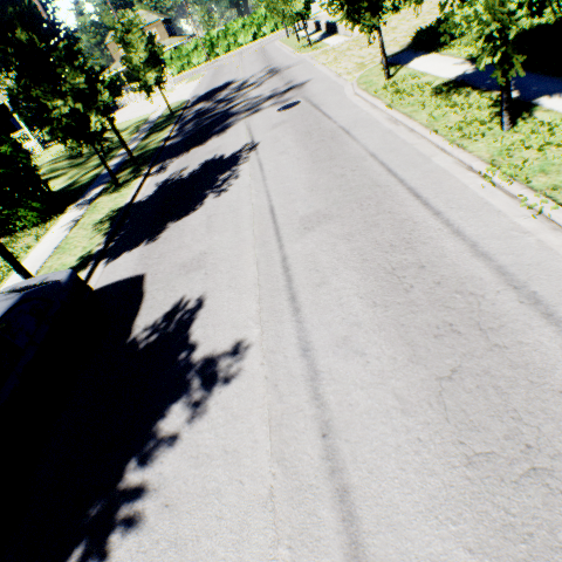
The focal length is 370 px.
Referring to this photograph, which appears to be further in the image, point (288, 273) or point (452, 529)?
point (288, 273)

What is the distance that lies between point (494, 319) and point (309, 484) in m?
2.73

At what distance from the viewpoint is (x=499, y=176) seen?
617 centimetres

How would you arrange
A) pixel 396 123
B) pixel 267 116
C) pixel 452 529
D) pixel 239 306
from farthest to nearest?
pixel 267 116
pixel 396 123
pixel 239 306
pixel 452 529

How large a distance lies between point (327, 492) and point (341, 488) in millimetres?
137

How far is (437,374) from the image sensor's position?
413 centimetres

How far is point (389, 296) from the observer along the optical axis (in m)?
5.22

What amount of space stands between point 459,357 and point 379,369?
0.86 meters

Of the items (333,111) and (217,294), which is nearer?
(217,294)

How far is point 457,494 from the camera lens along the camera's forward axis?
3274 mm

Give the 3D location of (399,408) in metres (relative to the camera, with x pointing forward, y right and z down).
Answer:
(4.00, 1.23, 1.30)

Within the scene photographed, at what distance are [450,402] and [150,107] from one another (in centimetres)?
3680

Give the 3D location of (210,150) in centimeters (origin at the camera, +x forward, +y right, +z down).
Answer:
(1454, -282, -523)

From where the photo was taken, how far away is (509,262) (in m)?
4.93

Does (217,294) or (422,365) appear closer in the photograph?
(422,365)

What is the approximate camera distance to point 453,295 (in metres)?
4.85

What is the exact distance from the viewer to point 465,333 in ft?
14.4

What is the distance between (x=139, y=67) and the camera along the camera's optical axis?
21.9 metres

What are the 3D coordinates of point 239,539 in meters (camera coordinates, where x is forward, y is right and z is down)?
(3.62, -0.38, 2.35)

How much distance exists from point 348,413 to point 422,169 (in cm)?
551

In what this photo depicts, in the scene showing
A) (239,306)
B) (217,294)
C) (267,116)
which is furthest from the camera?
(267,116)

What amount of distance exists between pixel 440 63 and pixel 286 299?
37.0 ft

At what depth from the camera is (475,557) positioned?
2.95 m
